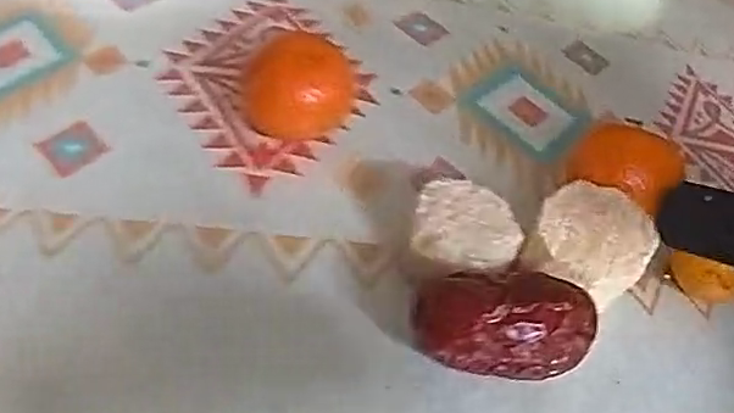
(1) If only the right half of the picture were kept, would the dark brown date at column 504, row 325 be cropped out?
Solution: No.
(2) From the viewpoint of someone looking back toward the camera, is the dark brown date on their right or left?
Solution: Left.
